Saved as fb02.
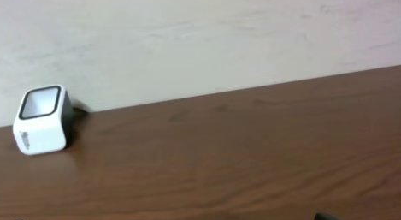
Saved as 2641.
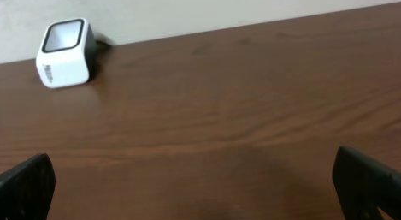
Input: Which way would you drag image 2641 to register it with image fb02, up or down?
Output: Down
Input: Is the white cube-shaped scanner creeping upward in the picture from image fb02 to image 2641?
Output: Yes
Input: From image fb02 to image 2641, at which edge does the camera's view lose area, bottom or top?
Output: Top
